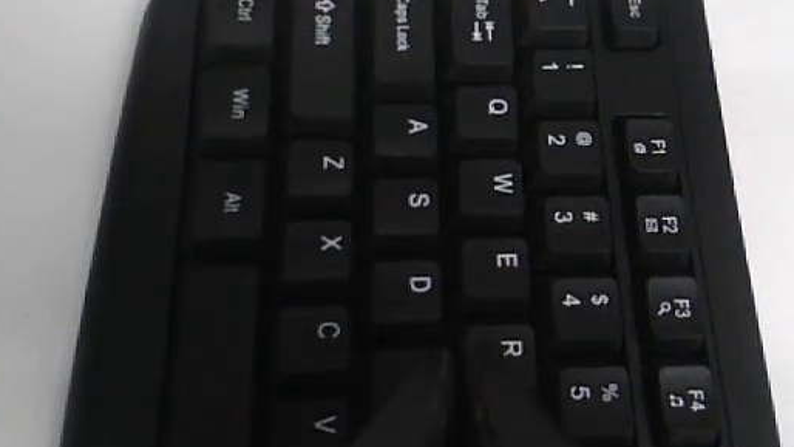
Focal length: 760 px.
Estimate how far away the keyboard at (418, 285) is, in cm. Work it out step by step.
Actual span ≈ 14.4 cm
Edges: (87, 302), (747, 270)
Span in the image = √((747 - 87)² + (302 - 270)²) = 661 px
Distance from the camera = focal length · actual span / span in the image = 760 · 14.4 / 661 = 16.6 cm
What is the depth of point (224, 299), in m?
0.159
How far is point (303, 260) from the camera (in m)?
0.162
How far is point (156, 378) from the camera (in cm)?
15.6
